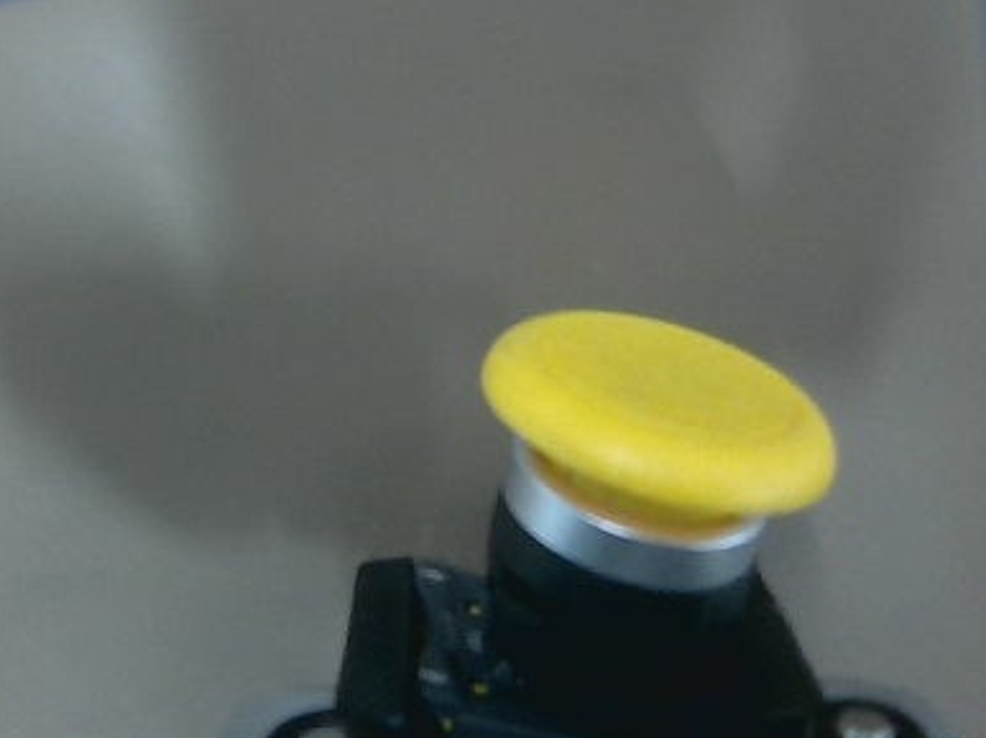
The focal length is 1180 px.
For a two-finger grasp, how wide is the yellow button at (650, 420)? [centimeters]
The yellow button at (650, 420): about 4.2cm.
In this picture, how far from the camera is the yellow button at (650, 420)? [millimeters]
Around 135mm.
